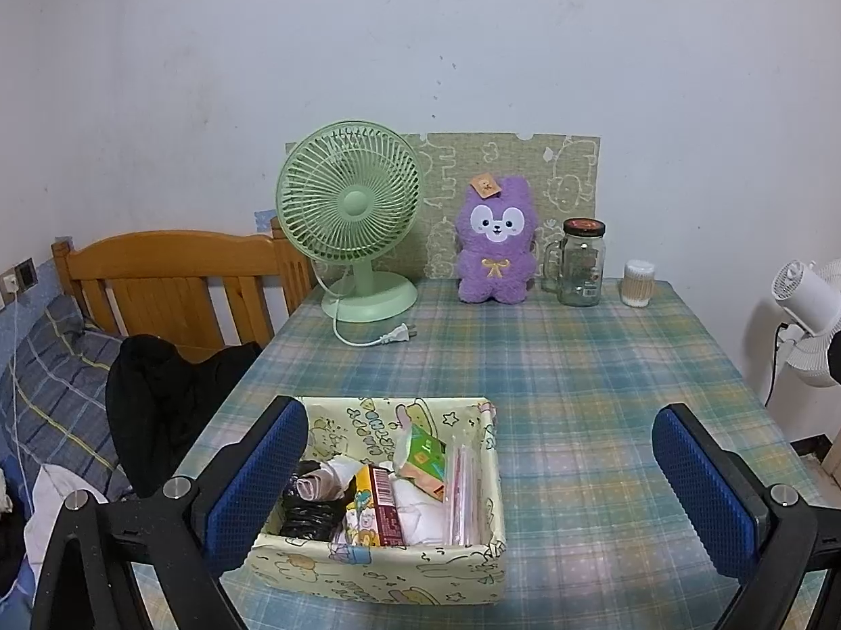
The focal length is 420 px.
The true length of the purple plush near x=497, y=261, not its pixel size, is 18 cm.
